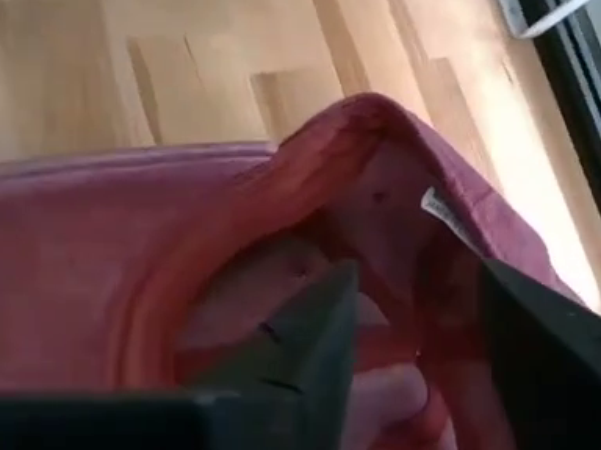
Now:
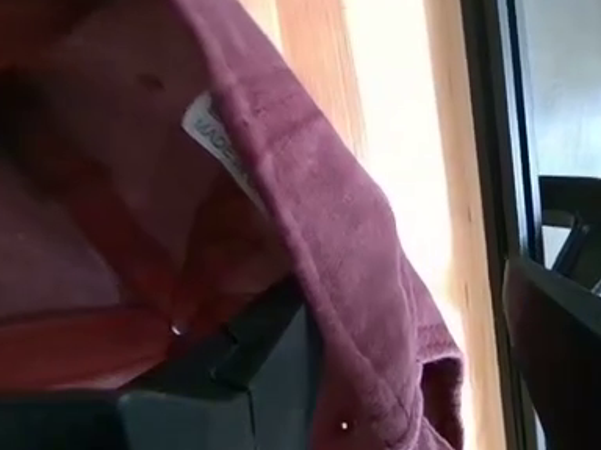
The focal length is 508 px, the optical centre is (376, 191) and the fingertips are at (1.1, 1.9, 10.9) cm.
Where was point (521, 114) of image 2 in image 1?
out of view
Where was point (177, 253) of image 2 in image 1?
[406, 296]
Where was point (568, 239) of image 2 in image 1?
out of view
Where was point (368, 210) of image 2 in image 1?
[528, 237]
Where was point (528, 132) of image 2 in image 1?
out of view
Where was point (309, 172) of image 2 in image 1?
[494, 217]
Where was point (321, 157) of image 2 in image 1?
[498, 210]
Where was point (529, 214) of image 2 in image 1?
out of view
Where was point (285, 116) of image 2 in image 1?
[478, 191]
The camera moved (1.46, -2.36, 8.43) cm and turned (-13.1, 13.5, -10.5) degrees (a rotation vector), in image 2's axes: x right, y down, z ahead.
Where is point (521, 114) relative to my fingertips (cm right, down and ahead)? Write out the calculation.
Same point in image 1: out of view, so can't triangulate
Depth ≈ 23.9 cm
Right of the camera = (x − centre x) × depth ÷ focal length = (521 − 376) × 23.9 ÷ 508 = 6.8 cm
Down from the camera = (y − centre y) × depth ÷ focal length = (114 − 191) × 23.9 ÷ 508 = -3.6 cm
From the fingertips = (right, down, depth) − fingertips = (6.8, -3.6, 23.9) − (1.1, 1.9, 10.9) = (5.7, -5.5, 13.0) cm
Would the fingertips close on that exact spot? no
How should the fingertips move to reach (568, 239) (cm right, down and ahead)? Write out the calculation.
Same point in image 1: out of view, so can't triangulate
Depth ≈ 26.0 cm
Right of the camera = (x − centre x) × depth ÷ focal length = (568 − 376) × 26.0 ÷ 508 = 9.8 cm
Down from the camera = (y − centre y) × depth ÷ focal length = (239 − 191) × 26.0 ÷ 508 = 2.5 cm
From the fingertips = (right, down, depth) − fingertips = (9.8, 2.5, 26.0) − (1.1, 1.9, 10.9) = (8.7, 0.6, 15.1) cm
Would the fingertips close on that exact spot? no
